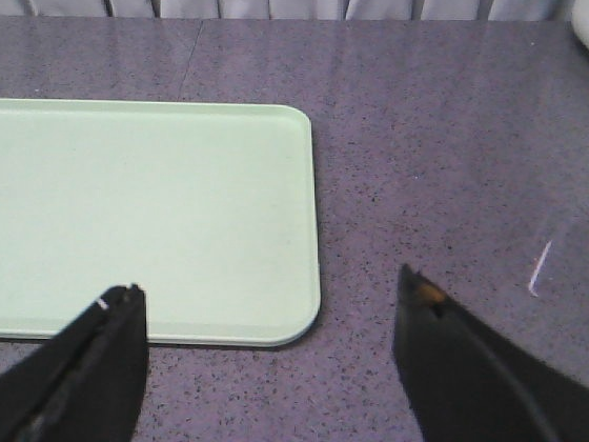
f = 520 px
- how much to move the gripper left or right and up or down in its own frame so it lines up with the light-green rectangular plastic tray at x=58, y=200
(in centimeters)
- Go 16.5 centimeters left and 9.3 centimeters down.
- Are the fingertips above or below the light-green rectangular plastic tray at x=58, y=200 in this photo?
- In the photo, the fingertips are below the light-green rectangular plastic tray at x=58, y=200.
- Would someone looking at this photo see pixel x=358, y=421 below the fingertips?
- Yes.
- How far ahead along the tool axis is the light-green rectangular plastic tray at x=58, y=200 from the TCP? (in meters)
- Estimated 0.286 meters.
